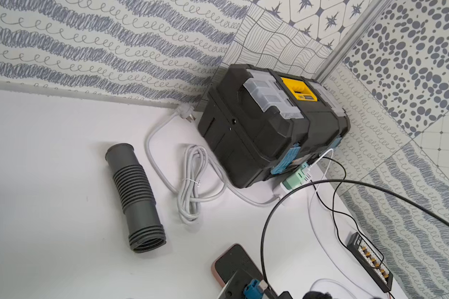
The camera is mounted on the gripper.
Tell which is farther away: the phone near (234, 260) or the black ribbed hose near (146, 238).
The phone is more distant.
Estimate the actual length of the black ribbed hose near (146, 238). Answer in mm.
It comes to about 166 mm.
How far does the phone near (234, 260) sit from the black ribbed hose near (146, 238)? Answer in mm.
My estimate is 156 mm.
